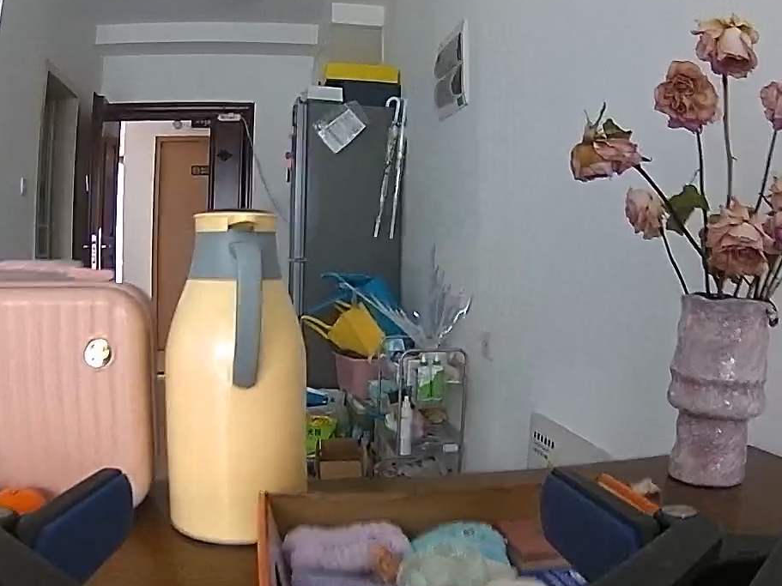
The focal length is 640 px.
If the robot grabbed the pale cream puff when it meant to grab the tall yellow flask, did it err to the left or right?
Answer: Right.
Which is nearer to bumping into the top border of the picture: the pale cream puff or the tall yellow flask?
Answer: The tall yellow flask.
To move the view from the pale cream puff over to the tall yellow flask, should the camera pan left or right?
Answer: Left.
